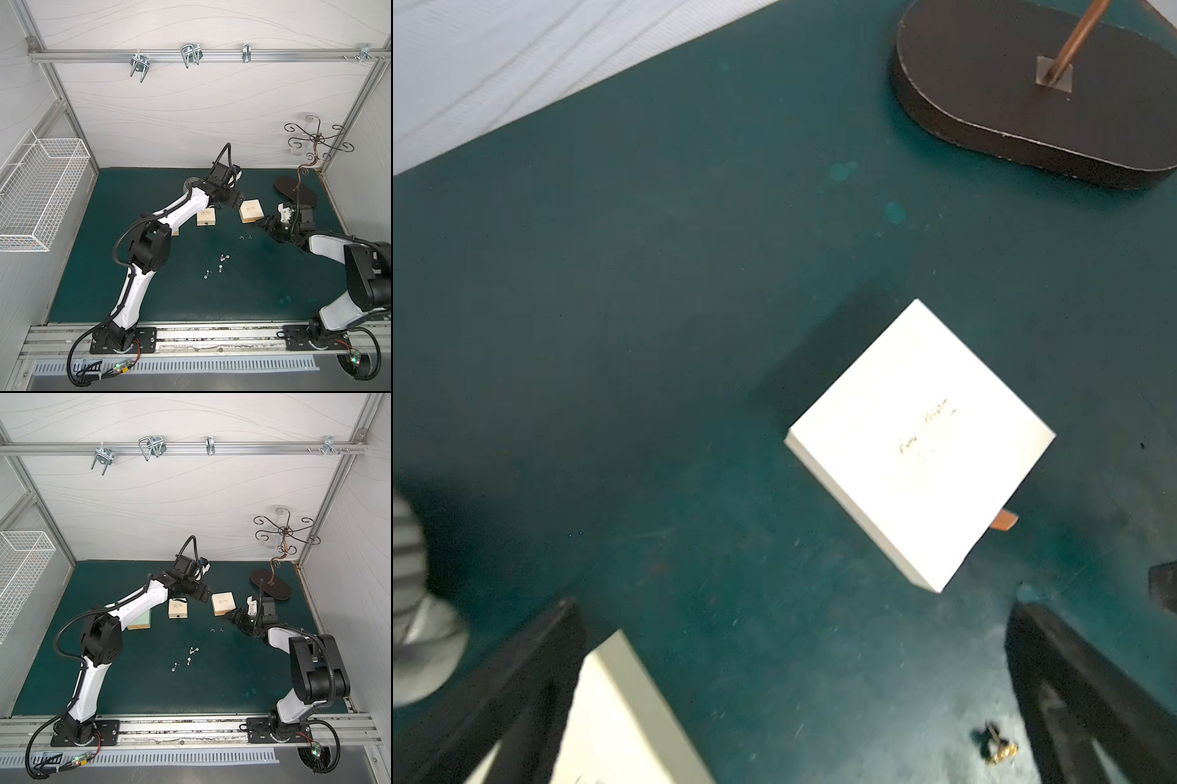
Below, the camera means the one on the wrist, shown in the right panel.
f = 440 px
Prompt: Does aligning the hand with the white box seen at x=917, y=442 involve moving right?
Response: Yes.

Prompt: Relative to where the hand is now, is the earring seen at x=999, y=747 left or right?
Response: right

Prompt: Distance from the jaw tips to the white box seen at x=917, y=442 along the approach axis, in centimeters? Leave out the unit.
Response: 10.4

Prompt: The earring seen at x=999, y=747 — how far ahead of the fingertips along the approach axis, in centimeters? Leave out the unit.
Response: 4.6

